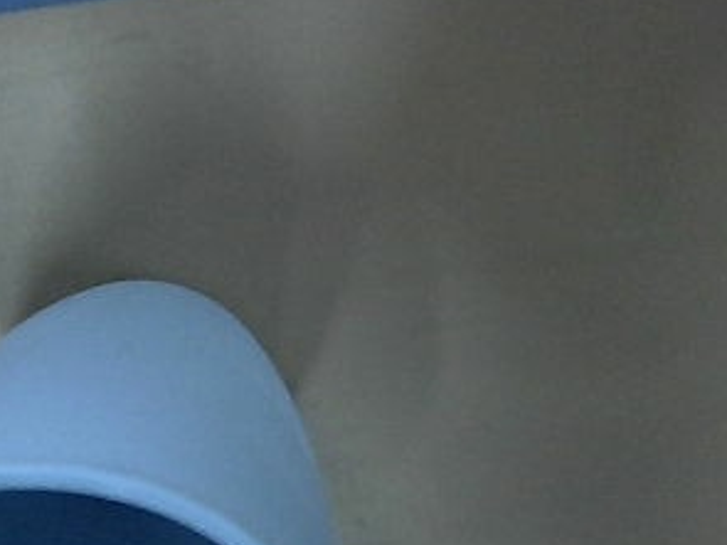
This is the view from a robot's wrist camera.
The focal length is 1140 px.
> Estimate how far from the lens the surface at (x=597, y=131) is. Tell me briefly.
The surface at (x=597, y=131) is at a depth of 8.9 inches.
> What's the distance to the surface at (x=395, y=489) from the camera position? Tell me briefly.
From the viewpoint of this photo, the surface at (x=395, y=489) is 9.8 inches away.
> Find the depth of the surface at (x=619, y=363). Tell me briefly.
The camera sees the surface at (x=619, y=363) at a depth of 9.6 inches.
> Tell me how far into the scene the surface at (x=92, y=482) sits, measured from the camera. Tell me briefly.
In camera coordinates, the surface at (x=92, y=482) has a depth of 5.2 inches.
